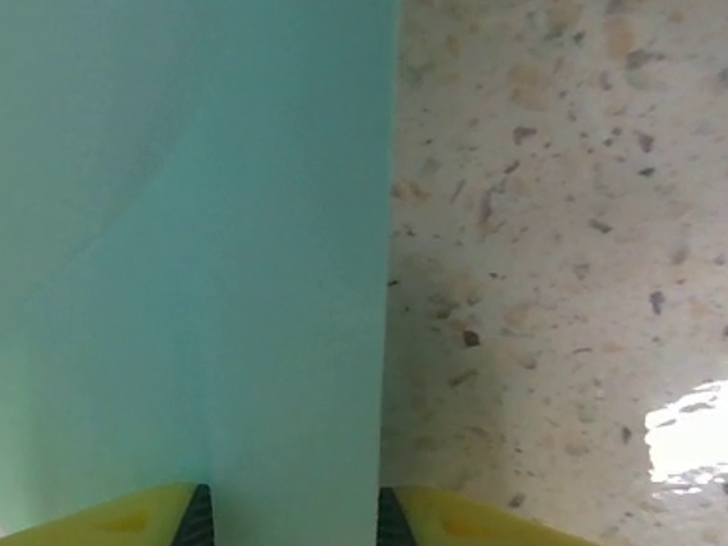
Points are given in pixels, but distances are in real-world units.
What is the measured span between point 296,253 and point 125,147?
2.6 centimetres

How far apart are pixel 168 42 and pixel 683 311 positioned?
0.232 ft

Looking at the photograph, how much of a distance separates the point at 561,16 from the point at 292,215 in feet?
0.130

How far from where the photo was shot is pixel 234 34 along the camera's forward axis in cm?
8.8

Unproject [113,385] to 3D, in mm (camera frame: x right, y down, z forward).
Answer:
(-35, 16, 101)

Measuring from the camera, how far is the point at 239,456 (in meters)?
0.101

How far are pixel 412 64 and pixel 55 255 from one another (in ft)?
0.178

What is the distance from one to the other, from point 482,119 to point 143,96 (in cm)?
4.3

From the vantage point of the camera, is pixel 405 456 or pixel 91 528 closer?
pixel 91 528

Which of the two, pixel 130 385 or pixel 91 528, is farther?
pixel 130 385

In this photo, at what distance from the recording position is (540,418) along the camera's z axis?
0.313ft

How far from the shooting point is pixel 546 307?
3.65 inches

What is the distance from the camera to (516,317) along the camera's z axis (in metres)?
0.093

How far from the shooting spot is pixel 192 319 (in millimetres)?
98

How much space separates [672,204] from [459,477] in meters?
0.043

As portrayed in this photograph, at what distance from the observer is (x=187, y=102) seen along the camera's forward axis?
9.1 centimetres

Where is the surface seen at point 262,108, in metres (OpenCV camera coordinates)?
(-0.013, -0.021, 0.090)

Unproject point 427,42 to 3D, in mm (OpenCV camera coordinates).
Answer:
(8, -28, 88)

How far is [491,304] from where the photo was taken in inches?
3.67

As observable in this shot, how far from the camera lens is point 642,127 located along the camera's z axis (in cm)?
8.8
